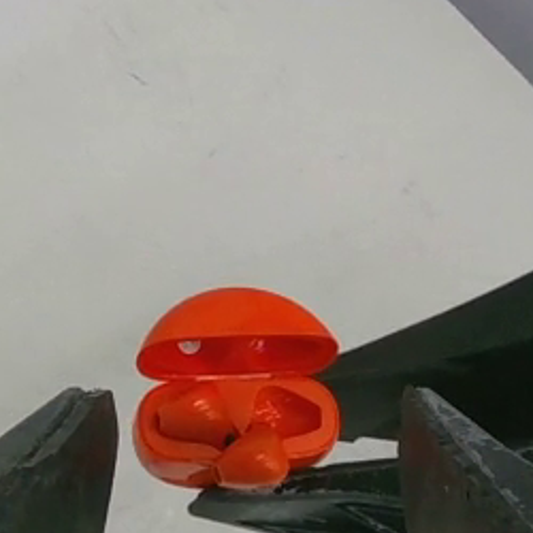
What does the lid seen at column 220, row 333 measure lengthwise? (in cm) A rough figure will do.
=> approx. 4 cm
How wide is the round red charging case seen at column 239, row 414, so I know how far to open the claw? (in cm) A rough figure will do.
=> approx. 4 cm
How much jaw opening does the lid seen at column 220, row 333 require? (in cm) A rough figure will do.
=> approx. 2 cm
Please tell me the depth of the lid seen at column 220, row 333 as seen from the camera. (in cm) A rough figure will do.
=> approx. 19 cm
